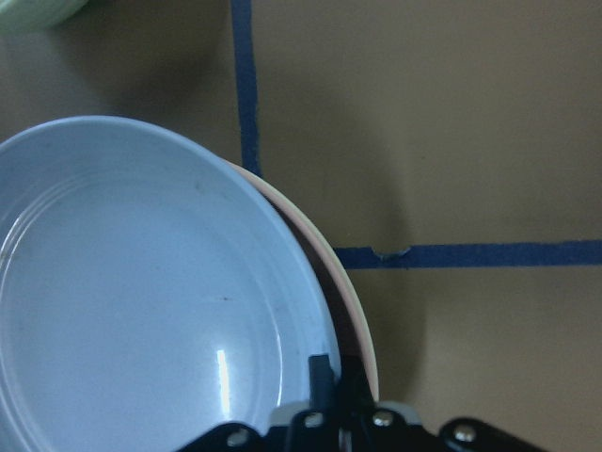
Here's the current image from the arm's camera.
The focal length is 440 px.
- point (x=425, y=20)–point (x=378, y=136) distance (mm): 50
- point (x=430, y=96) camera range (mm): 183
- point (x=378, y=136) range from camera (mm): 190
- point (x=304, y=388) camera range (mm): 172
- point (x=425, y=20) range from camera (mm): 181
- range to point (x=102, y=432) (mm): 210
